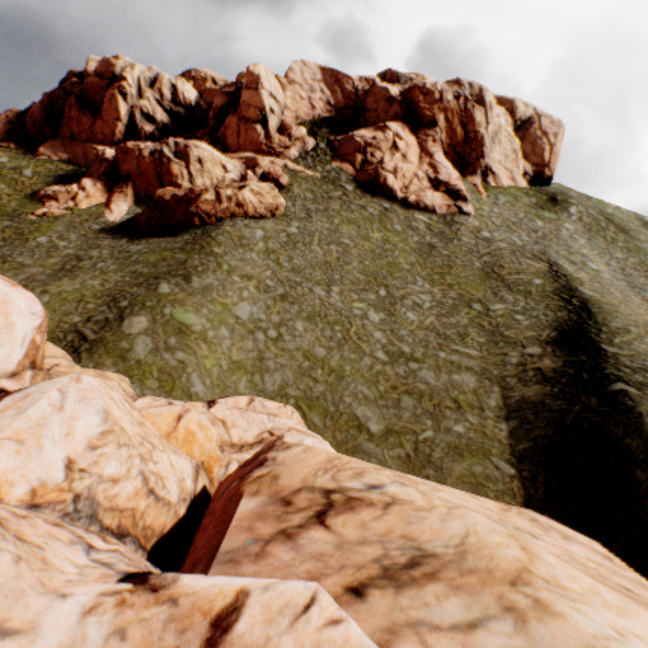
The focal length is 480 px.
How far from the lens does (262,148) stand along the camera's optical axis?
162 feet

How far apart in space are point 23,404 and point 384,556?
6629mm

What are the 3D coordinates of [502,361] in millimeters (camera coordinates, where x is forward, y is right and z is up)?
(30181, 11041, -2288)

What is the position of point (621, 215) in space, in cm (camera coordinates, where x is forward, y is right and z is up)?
(6370, 3914, 1440)

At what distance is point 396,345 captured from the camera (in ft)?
100

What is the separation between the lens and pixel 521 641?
503 cm

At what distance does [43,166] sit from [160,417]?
4231cm

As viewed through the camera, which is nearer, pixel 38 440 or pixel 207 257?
pixel 38 440

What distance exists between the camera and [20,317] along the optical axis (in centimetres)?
1082

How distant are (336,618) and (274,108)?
52.6 metres

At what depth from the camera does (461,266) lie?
40.5m

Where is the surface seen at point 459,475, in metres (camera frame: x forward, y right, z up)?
(22.42, 6.22, -6.87)

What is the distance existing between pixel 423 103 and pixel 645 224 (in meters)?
34.6

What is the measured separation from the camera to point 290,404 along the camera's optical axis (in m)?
25.0

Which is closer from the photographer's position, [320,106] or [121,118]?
[121,118]

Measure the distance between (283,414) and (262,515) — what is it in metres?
14.4

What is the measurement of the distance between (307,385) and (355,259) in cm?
1440

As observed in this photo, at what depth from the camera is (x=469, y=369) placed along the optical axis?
29.5 meters

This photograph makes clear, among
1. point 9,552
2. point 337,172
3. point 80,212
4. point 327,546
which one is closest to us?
point 9,552

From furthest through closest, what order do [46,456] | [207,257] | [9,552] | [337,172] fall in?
1. [337,172]
2. [207,257]
3. [46,456]
4. [9,552]

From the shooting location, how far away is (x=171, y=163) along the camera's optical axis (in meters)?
42.1

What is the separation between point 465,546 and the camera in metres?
6.77

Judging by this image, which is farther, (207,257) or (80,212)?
(80,212)
